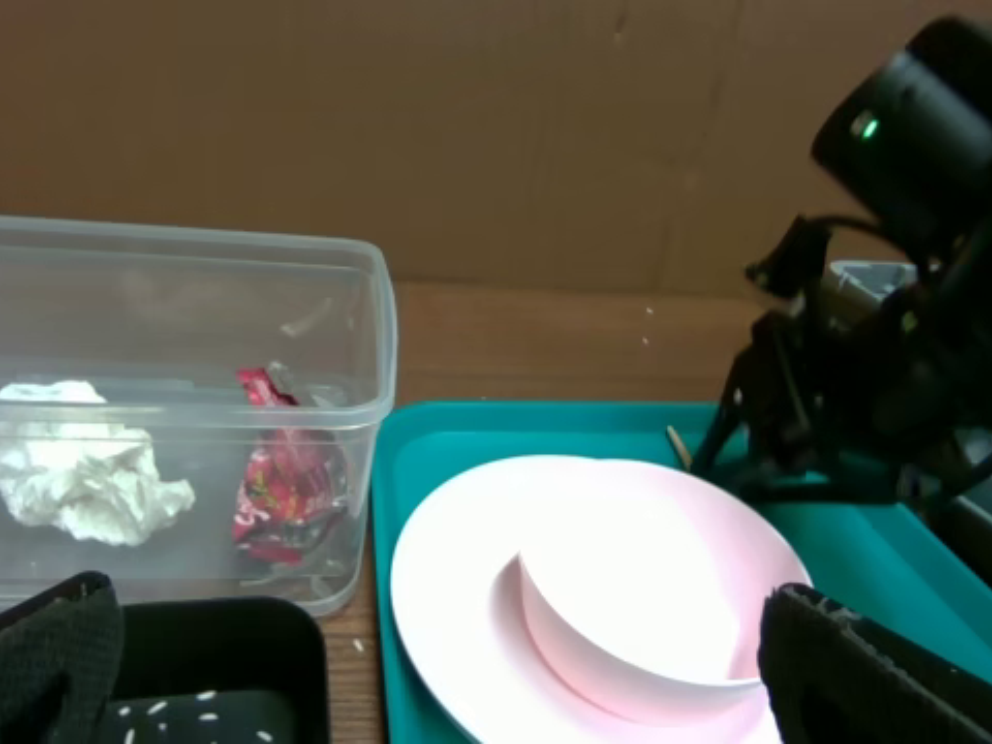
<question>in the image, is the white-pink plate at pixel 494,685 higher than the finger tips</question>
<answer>No.</answer>
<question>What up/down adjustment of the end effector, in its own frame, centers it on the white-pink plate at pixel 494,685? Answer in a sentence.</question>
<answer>For the arm to point straight at the white-pink plate at pixel 494,685, its up/down shift in gripper coordinates is 5.9 inches down.</answer>
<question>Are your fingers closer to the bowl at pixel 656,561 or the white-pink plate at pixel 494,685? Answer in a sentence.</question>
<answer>Of the white-pink plate at pixel 494,685 and the bowl at pixel 656,561, the fingertips are closer to the white-pink plate.</answer>
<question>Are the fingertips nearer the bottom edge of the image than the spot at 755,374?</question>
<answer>Yes.</answer>
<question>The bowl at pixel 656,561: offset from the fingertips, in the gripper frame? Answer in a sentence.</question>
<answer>Using the gripper's own axes, the move from the fingertips to the bowl at pixel 656,561 is 4.0 inches right, 5.8 inches down and 6.9 inches forward.</answer>
